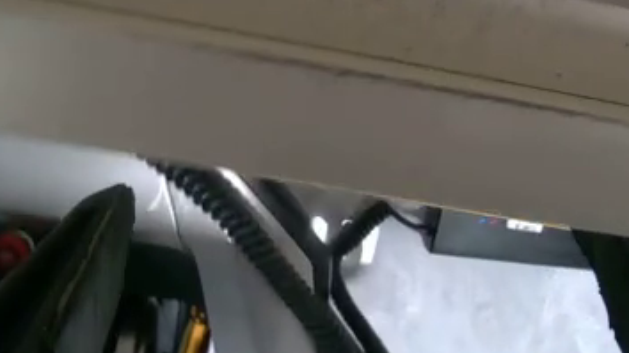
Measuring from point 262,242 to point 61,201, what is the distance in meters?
0.15

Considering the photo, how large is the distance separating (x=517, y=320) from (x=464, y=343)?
0.248 feet

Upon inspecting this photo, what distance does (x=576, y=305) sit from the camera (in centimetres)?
74.5

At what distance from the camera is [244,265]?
43.6cm

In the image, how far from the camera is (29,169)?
40.7cm

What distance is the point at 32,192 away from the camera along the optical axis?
1.356 feet

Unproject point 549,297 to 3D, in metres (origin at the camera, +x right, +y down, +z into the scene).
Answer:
(0.302, 0.156, 0.738)

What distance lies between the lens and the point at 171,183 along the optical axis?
1.340 ft

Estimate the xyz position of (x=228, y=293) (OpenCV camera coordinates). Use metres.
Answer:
(-0.066, 0.091, 0.442)

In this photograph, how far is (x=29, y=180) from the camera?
1.344 ft

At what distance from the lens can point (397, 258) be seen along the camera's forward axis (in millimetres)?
713

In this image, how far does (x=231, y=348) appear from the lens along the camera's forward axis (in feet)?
1.49

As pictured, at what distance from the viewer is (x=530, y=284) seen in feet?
2.40

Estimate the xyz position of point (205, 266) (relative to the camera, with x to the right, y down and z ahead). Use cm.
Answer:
(-8.2, 6.8, 43.2)
